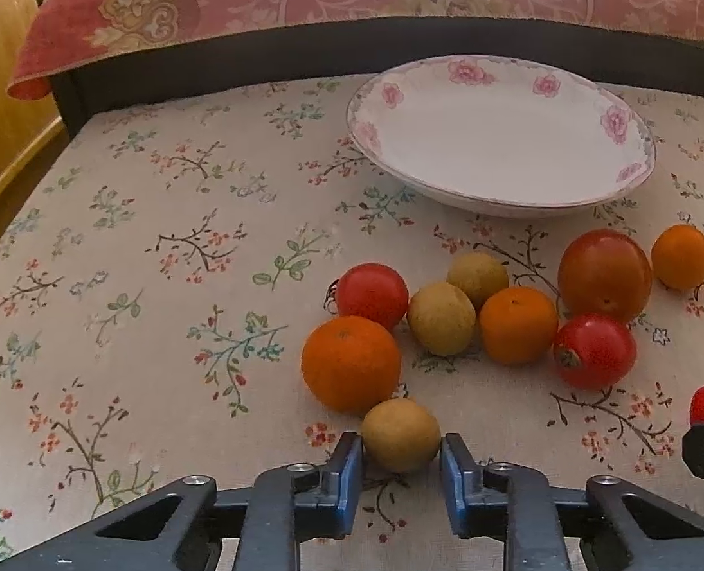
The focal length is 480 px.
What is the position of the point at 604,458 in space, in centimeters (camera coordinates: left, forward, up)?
(-9.3, 15.2, -6.3)

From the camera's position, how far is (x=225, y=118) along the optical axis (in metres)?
0.346

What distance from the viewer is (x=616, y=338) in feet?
0.518

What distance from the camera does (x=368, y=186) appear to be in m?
0.269

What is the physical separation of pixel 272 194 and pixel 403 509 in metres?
0.189

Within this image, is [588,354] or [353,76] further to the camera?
[353,76]

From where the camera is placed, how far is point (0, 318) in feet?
0.743

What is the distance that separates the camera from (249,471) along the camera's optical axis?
0.163m

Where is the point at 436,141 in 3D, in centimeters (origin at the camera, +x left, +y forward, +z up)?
(-5.1, 28.6, 9.0)

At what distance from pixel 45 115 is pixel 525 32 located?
0.836m

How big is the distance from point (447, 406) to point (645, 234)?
0.505 feet

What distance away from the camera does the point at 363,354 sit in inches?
6.46

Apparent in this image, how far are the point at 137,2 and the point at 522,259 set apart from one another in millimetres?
375

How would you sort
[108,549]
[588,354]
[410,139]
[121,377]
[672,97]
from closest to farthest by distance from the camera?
[108,549]
[588,354]
[121,377]
[410,139]
[672,97]

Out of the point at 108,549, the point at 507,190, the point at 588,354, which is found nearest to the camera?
the point at 108,549

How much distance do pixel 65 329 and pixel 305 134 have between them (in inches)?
7.70

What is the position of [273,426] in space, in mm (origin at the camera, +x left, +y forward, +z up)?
(30, 175, -53)

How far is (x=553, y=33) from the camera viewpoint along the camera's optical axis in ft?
1.084

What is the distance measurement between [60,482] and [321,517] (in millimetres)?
134

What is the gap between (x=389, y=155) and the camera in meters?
0.265

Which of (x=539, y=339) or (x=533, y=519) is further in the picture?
(x=539, y=339)

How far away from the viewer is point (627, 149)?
246mm

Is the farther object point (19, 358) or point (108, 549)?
point (19, 358)
